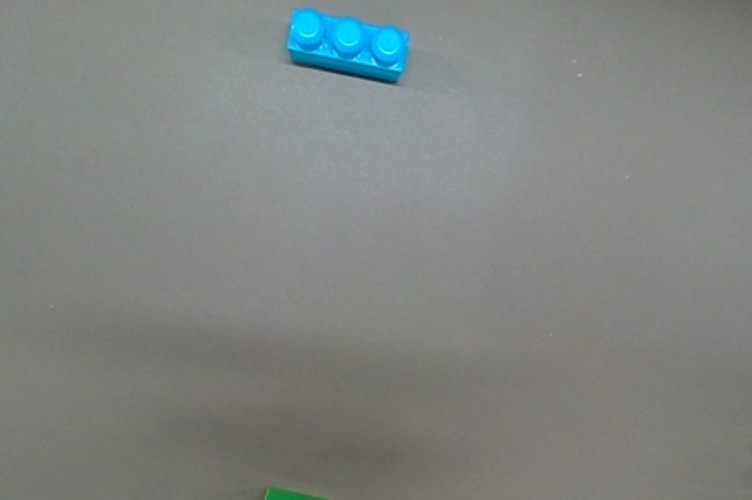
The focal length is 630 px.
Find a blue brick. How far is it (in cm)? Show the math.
Position in the image: (345, 44)
Opposite edges: (289, 33), (405, 57)
Size in pixels = √((405 - 289)² + (57 - 33)²) = 118 px
True size ≈ 9.3 cm
Depth = focal length × true size / size in pixels = 630 × 9.3 / 118 = 49.7 cm
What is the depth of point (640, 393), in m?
0.626
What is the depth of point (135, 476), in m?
0.592
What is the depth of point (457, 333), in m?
0.596
